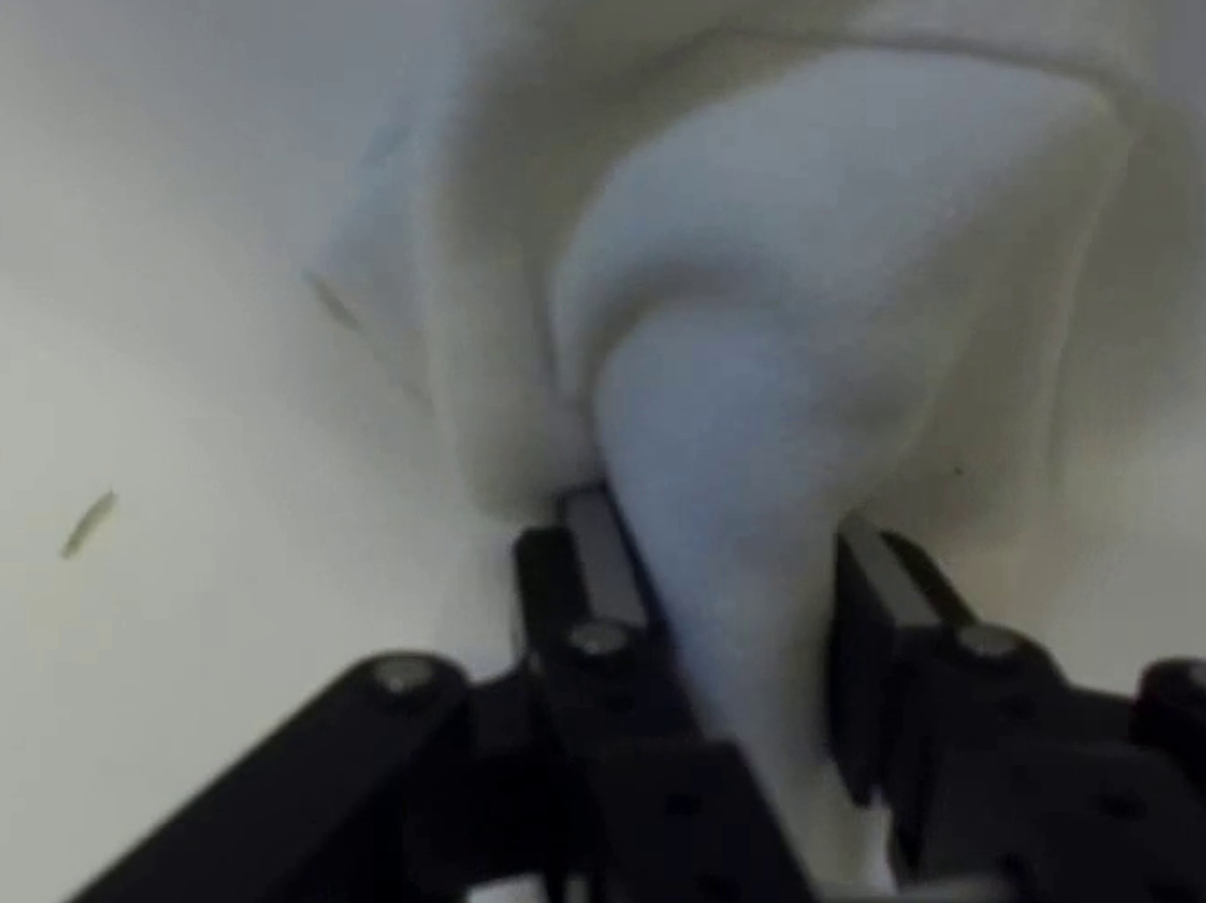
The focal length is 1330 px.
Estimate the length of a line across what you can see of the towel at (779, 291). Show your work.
Real size ≈ 9.0 cm
Opposite edges: (374, 143), (1052, 391)
Size in the image = √((1052 - 374)² + (391 - 143)²) = 722 px
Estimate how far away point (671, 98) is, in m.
0.145
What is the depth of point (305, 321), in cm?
17.9
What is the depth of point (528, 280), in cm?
15.4
